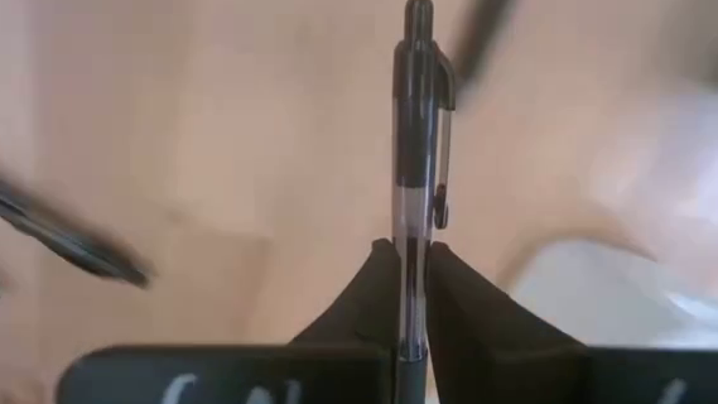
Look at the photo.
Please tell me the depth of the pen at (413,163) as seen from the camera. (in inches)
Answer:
3.6 in.
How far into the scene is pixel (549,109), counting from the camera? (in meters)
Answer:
0.185 m.
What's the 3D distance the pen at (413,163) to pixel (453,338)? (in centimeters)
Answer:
3.8 cm.
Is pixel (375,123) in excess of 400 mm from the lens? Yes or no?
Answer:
No.
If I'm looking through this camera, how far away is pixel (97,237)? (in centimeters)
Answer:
17.5 cm.
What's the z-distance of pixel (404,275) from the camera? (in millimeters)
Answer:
100 mm.
